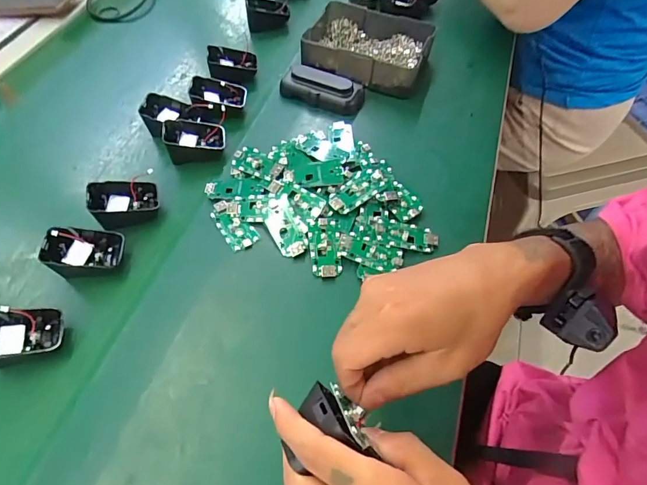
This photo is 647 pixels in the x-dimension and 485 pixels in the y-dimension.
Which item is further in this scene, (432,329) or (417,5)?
(417,5)

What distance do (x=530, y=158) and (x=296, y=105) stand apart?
487 millimetres

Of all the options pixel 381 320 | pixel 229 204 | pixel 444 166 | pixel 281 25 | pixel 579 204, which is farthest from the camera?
pixel 579 204

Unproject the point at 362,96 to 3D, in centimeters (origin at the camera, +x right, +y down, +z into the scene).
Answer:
(5.0, -18.9, 55.5)

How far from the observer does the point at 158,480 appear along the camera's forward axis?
303 mm

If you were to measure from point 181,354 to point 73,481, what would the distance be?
0.117 metres

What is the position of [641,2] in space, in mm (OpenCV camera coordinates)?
(448, -338, 628)

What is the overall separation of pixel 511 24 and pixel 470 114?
0.587 ft

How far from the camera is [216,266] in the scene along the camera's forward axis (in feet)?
1.346

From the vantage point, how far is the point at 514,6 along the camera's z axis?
24.22 inches

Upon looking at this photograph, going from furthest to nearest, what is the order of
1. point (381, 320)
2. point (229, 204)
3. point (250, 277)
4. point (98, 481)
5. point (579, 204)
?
1. point (579, 204)
2. point (229, 204)
3. point (250, 277)
4. point (98, 481)
5. point (381, 320)

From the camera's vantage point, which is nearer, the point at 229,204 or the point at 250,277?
the point at 250,277

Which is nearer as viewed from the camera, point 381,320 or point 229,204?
point 381,320

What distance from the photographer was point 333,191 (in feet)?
1.490

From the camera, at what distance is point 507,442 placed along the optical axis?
1.522 feet

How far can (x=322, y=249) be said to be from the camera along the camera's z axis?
421 millimetres

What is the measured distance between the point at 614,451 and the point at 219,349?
34.6 centimetres

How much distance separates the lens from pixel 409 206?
458 millimetres

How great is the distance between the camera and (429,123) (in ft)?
1.799

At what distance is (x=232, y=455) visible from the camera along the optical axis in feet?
1.060

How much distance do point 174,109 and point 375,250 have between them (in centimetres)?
31.9

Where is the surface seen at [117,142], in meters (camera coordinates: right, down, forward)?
(-0.262, -0.127, 0.527)

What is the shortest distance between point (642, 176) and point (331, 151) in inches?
28.67
